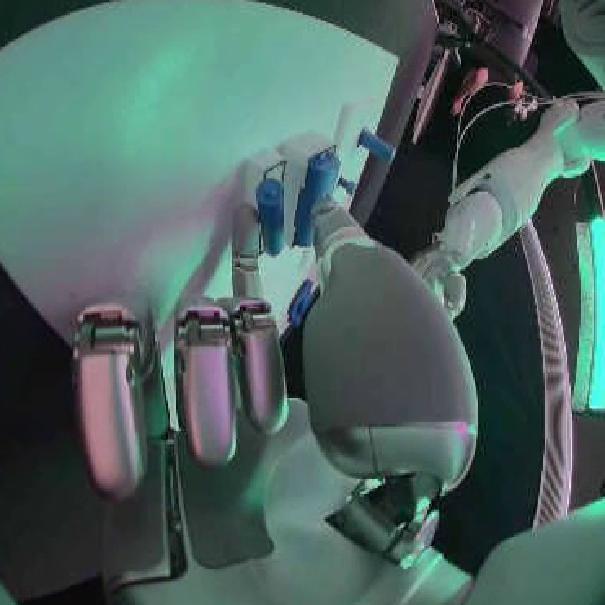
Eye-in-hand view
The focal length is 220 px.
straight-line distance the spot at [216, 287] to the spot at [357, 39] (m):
0.20
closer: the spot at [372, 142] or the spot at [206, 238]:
spot at [206, 238]
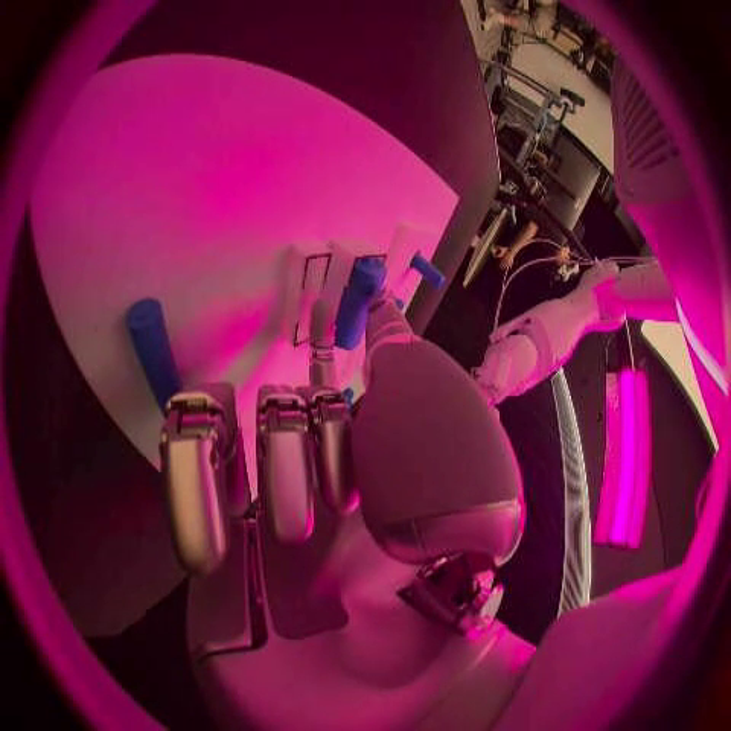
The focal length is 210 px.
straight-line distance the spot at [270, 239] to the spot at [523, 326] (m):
0.43
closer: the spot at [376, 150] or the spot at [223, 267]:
spot at [223, 267]
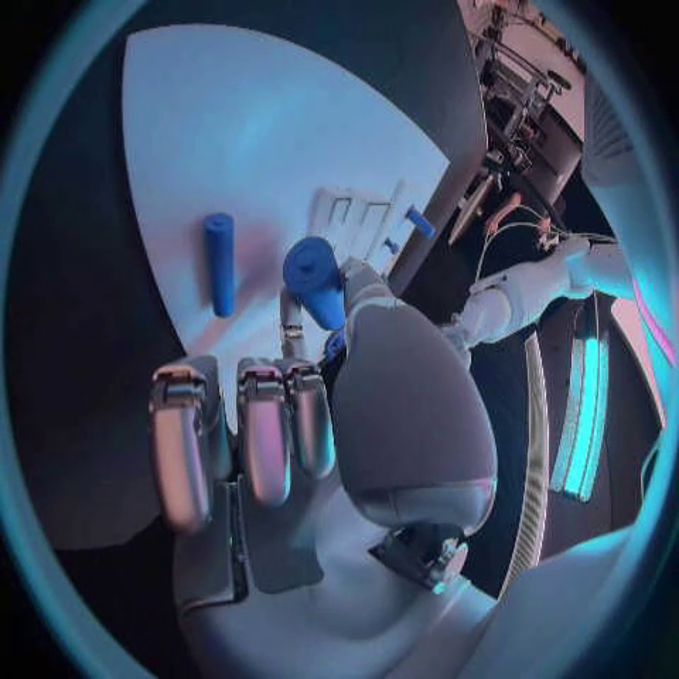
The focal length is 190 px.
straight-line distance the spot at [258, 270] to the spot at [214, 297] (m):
0.04
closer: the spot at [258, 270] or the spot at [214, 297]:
spot at [214, 297]
